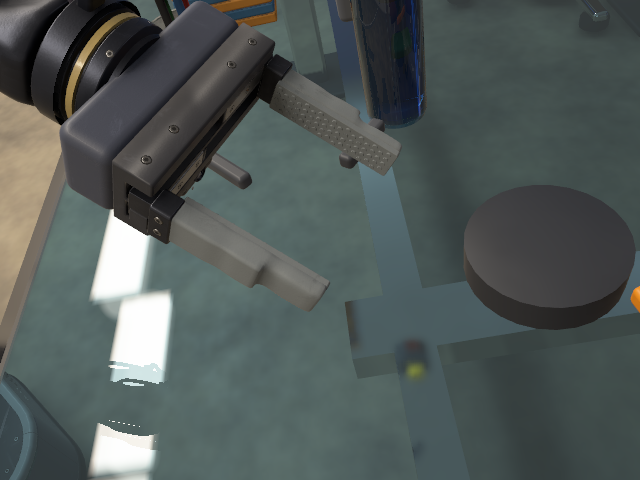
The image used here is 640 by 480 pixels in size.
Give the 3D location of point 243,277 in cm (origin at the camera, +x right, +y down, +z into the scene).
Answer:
(-3.5, 1.7, 25.6)

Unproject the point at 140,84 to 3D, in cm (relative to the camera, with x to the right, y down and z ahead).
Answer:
(-8.1, -7.0, 25.5)

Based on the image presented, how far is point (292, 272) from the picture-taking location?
24.9 cm

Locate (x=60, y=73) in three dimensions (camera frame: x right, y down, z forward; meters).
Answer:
(-0.116, -0.074, 0.253)

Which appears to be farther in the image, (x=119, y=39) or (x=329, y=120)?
(x=329, y=120)

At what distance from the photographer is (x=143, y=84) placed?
255 millimetres

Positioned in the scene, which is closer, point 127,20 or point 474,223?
point 127,20

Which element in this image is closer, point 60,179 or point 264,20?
point 60,179

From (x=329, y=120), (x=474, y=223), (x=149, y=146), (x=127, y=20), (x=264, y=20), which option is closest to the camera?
(x=149, y=146)

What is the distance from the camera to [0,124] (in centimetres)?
215.5

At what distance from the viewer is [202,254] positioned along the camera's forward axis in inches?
10.10

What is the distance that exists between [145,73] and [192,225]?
0.246 feet

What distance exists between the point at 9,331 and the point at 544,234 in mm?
417

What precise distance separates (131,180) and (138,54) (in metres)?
0.06

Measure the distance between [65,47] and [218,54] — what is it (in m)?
0.07

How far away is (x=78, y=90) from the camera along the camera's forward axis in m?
0.25

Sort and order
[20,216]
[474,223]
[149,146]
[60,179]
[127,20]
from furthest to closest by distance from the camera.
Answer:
1. [20,216]
2. [60,179]
3. [474,223]
4. [127,20]
5. [149,146]

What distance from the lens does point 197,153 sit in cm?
27.3

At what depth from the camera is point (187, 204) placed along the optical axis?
249mm

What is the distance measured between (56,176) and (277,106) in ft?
1.21

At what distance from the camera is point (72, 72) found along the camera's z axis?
0.828 feet

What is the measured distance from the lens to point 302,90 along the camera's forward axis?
11.81 inches

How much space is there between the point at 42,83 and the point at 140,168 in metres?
0.07
